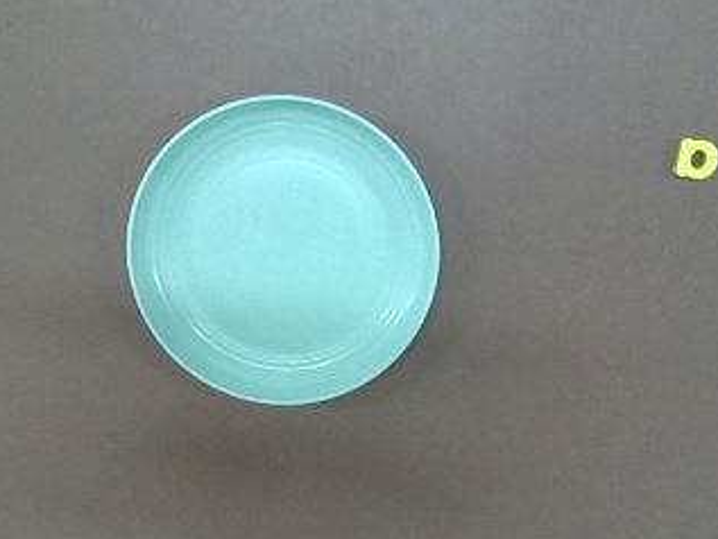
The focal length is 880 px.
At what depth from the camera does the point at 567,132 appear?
0.568m

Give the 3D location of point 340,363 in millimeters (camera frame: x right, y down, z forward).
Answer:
(-12, 62, 575)

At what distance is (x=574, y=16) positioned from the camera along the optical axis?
55.6cm

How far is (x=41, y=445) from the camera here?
600mm

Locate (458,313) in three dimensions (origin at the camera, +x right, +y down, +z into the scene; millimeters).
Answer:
(66, 30, 587)

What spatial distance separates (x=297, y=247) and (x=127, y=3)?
18.6 centimetres

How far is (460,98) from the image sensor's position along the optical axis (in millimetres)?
563

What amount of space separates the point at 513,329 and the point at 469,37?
0.190 m

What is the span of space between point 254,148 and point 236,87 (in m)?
0.041

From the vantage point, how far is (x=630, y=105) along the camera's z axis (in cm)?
56.5

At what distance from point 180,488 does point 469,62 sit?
13.66 inches

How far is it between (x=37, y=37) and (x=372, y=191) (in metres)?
0.233

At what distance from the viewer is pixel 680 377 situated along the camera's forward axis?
1.953ft

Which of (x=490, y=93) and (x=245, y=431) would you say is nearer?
(x=490, y=93)

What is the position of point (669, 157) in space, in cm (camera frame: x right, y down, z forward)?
(19.7, -7.1, 57.0)

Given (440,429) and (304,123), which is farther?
(440,429)

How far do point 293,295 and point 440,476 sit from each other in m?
0.164

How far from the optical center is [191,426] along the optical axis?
599 millimetres

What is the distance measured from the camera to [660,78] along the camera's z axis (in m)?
0.562

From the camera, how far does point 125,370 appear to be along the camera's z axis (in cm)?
59.1

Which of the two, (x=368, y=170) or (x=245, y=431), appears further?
(x=245, y=431)
